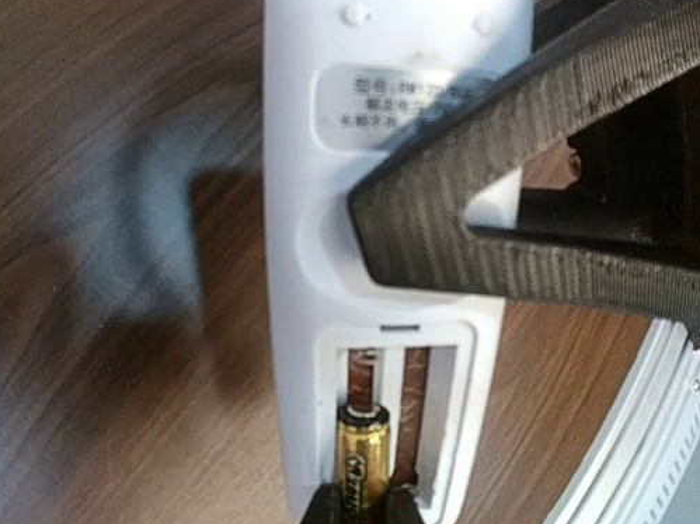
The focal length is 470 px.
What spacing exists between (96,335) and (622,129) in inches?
6.74

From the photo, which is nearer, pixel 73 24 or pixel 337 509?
pixel 337 509

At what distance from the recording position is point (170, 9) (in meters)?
0.169

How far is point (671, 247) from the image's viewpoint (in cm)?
6.7

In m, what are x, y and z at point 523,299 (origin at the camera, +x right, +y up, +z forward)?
(0.025, -0.005, 0.066)

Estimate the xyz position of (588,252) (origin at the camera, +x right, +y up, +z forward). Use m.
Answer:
(0.034, 0.001, 0.062)

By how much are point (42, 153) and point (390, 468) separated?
0.518 ft

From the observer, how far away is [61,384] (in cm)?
14.4

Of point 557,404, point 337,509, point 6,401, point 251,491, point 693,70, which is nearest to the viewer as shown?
point 693,70

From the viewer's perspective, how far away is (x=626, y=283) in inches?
2.47

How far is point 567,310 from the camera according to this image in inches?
9.65

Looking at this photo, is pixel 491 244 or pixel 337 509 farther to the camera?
pixel 337 509

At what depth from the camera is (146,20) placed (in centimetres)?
16.5

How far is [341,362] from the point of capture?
0.278ft

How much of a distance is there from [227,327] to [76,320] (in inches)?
2.24

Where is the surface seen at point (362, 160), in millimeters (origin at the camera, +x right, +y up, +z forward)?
(2, 14, 65)

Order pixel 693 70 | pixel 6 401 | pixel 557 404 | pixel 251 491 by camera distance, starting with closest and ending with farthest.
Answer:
pixel 693 70
pixel 6 401
pixel 251 491
pixel 557 404

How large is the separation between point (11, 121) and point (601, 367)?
0.324m

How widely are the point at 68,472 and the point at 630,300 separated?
181 millimetres

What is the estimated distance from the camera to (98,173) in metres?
0.156

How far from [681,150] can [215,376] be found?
0.160 metres

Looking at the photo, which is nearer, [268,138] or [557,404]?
[268,138]

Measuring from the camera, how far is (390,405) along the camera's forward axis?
91 mm
